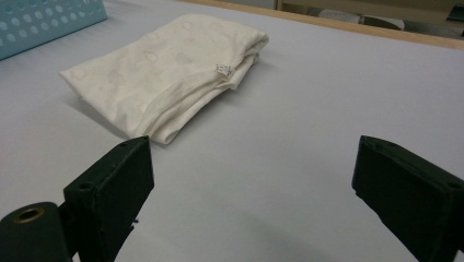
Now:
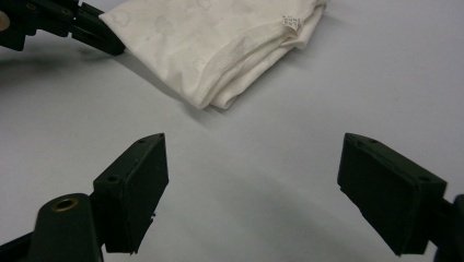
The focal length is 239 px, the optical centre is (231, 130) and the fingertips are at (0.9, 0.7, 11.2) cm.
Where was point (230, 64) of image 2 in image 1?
[168, 105]
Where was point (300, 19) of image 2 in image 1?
[231, 66]
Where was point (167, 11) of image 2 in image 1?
[120, 66]
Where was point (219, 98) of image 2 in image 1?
[159, 135]
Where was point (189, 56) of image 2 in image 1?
[135, 100]
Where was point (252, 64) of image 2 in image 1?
[189, 104]
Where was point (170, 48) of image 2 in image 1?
[119, 95]
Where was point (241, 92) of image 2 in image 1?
[180, 128]
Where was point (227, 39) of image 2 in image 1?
[168, 85]
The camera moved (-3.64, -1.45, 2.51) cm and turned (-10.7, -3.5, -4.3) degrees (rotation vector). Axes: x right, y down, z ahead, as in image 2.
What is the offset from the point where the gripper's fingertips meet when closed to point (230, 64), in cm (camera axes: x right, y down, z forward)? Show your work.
Match in image 1: (168, 105)
Lens distortion: small
Corrected for the turn = (168, 105) rotated by (10.7, 3.5, 4.3) degrees = (185, 55)
Parallax in x = 185 - 230 = -45 px
Pixels from centre = 185 - 231 = -46 px
Depth = (focal length * move right - pixels from centre * move ahead) / parallax = (239 * (-3.64) - (-46) * 2.51) / (-45) = (-869.96 - (-115.46)) / (-45) = -754.5 / (-45) = 16.8 cm
Right of the camera = (x - centre x) * depth / focal length = (230 - 231) * 16.8 / 239 = -0.1 cm
Down from the camera = (y - centre y) * depth / focal length = (64 - 130) * 16.8 / 239 = -4.6 cm
From the fingertips = (right, down, depth) - fingertips = (-0.1, -4.6, 16.8) - (0.9, 0.7, 11.2) = (-1.0, -5.3, 5.6) cm
Between the fingers? no
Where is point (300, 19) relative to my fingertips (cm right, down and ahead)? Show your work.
Match in image 1: (231, 66)
Lens distortion: small
Corrected for the turn = (231, 66) rotated by (10.7, 3.5, 4.3) degrees = (253, 16)
Parallax in x = 253 - 300 = -47 px
Pixels from centre = 253 - 231 = 22 px
Depth = (focal length * move right - pixels from centre * move ahead) / parallax = (239 * (-3.64) - 22 * 2.51) / (-47) = (-869.96 - 55.22) / (-47) = -925.18 / (-47) = 19.7 cm
Right of the camera ≈ 5.7 cm
Down from the camera ≈ -9.3 cm
From the fingertips = (right, down, depth) - fingertips = (5.7, -9.3, 19.7) - (0.9, 0.7, 11.2) = (4.8, -10.0, 8.5) cm
Between the fingers? no
